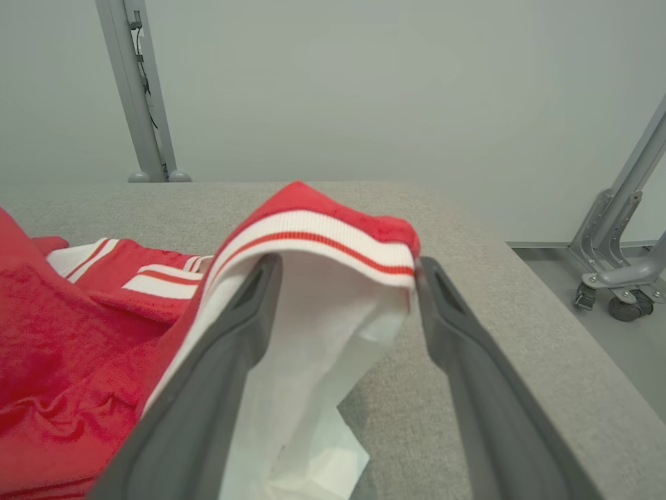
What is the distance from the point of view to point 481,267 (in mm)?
288

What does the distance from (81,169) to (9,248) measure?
0.539 meters

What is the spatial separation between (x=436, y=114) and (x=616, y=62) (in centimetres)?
35.6

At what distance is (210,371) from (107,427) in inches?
4.61

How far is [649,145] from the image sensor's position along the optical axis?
26.96 inches

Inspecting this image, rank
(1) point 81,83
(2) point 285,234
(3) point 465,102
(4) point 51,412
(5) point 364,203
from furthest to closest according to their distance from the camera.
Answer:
(3) point 465,102 > (1) point 81,83 > (5) point 364,203 > (4) point 51,412 > (2) point 285,234

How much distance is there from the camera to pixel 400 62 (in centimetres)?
56.7

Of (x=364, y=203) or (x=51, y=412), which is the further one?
(x=364, y=203)

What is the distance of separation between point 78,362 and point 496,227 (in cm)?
83.8

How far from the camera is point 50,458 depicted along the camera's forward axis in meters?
0.134

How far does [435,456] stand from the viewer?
16.1cm

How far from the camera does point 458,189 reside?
731 mm

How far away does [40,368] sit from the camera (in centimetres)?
15.1

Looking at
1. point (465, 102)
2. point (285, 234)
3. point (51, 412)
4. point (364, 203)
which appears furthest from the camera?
point (465, 102)

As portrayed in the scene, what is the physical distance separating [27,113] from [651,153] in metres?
1.199

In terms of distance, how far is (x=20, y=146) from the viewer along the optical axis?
0.579 meters

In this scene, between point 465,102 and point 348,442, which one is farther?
point 465,102

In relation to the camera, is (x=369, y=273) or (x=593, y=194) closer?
(x=369, y=273)

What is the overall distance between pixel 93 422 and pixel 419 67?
2.068ft

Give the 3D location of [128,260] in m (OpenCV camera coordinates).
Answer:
(-0.141, 0.007, 0.240)

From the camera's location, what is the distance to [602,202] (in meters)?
0.743

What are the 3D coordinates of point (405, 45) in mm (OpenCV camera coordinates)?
(120, -341, 550)

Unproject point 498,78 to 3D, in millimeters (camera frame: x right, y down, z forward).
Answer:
(300, -312, 591)
